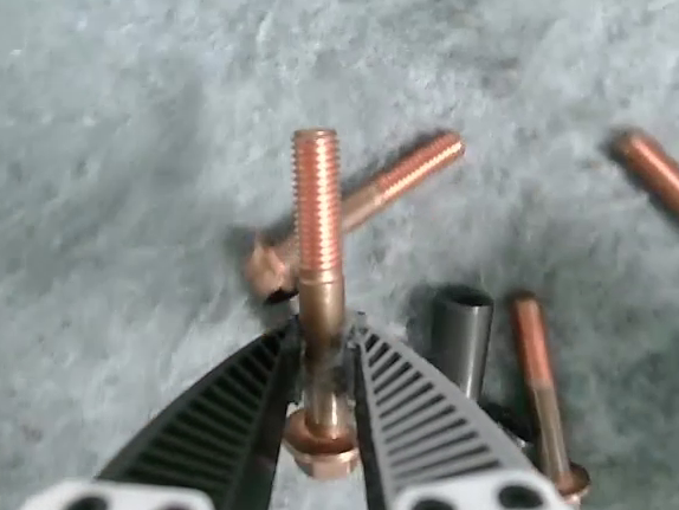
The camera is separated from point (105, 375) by 0.189 metres.
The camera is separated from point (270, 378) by 0.105 metres.
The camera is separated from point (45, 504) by 0.068 metres.
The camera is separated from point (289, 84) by 0.158 metres.
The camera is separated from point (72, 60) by 0.160 metres.
